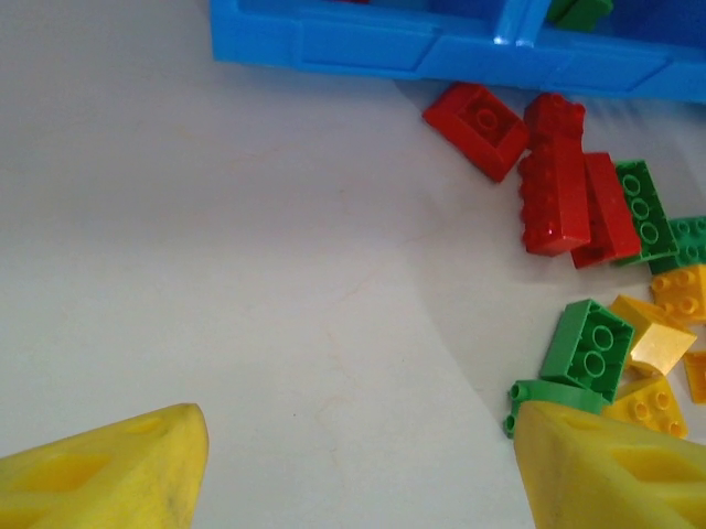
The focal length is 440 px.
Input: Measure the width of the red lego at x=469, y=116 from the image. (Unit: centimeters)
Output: around 3.7 cm
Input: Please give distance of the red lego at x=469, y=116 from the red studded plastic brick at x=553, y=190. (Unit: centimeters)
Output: around 6.4 cm
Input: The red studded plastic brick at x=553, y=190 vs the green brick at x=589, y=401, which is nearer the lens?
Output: the green brick
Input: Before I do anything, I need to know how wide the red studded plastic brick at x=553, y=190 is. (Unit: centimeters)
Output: around 3.4 cm
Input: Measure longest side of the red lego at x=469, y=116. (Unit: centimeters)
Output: around 5.8 cm
